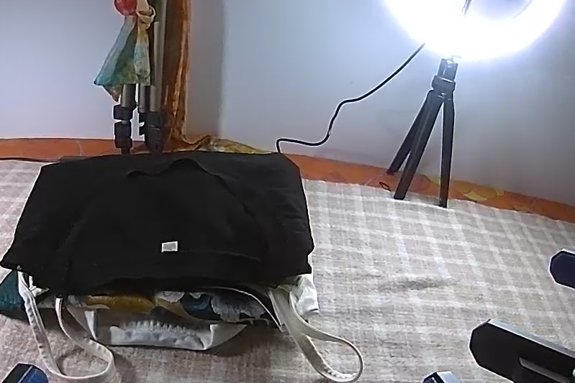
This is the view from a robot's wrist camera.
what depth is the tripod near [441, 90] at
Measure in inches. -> Roughly 19.7 in.
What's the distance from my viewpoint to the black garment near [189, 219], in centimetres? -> Roughly 37.0 cm.
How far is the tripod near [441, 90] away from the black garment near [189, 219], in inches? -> Roughly 15.0 in.
